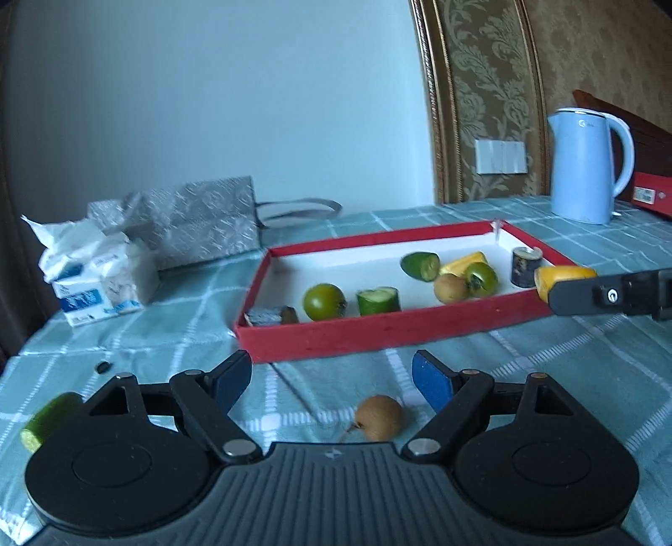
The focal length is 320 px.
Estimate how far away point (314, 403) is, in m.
0.189
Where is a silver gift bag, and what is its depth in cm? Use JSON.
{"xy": [202, 223], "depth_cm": 44.9}
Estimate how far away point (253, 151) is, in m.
0.693
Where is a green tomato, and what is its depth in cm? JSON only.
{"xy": [324, 300], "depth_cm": 25.2}
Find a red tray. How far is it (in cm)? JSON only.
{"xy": [378, 331], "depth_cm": 21.5}
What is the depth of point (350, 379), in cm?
20.7
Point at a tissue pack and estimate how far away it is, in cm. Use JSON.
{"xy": [92, 273], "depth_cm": 30.3}
